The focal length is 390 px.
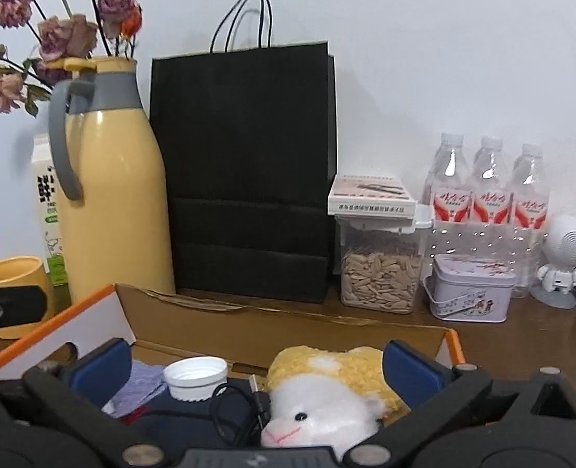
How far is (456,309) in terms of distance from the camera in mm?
441

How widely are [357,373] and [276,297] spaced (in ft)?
0.923

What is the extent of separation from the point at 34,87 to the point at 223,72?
0.968ft

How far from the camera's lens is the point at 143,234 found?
414 millimetres

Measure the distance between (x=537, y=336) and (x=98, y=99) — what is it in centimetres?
59.3

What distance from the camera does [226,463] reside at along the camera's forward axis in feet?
0.170

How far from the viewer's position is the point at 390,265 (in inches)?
17.90

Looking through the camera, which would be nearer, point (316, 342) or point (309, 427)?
point (309, 427)

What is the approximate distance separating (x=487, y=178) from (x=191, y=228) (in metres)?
0.426

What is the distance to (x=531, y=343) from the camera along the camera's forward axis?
0.388 metres

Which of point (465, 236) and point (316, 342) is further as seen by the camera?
point (465, 236)

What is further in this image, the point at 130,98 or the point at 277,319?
the point at 130,98

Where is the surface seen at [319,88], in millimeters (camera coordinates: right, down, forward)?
(39, -170, 428)

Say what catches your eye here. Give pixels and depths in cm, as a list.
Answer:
- open cardboard box (289, 333): 33.2 cm
- plush toy (325, 400): 19.4 cm
- wooden table (569, 343): 38.0 cm

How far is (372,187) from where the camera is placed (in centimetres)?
47.8

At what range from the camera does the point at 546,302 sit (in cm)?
48.3

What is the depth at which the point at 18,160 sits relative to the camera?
2.292ft

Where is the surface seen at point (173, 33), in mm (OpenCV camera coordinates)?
(-182, -335, 559)
